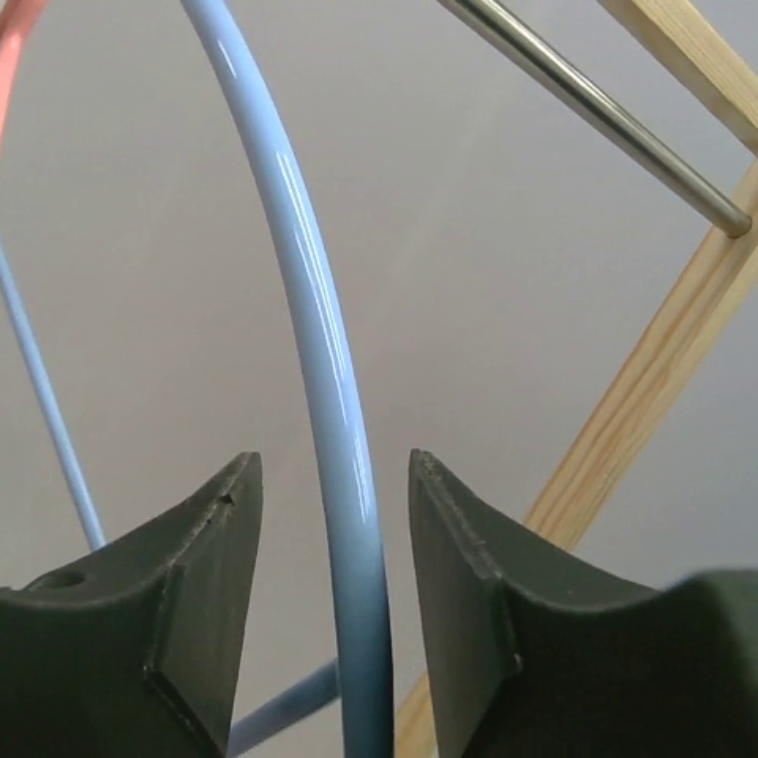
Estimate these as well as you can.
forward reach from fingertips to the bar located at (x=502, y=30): 11.2 centimetres
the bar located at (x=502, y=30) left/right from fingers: right: 4.8 centimetres
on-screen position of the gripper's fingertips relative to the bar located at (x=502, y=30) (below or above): below
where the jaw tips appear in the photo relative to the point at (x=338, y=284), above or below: below
